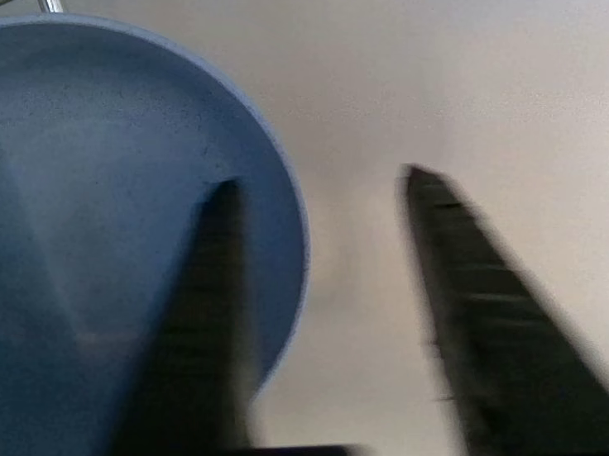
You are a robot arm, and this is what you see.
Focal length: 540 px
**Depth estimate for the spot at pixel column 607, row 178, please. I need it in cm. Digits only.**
22.7

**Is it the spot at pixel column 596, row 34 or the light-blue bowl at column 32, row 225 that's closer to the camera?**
light-blue bowl at column 32, row 225

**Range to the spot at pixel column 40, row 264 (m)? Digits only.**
0.154

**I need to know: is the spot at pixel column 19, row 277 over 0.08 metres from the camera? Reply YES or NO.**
YES

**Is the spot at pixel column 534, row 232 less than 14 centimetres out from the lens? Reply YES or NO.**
NO

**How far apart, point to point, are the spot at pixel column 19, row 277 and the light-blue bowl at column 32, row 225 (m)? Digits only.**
0.016

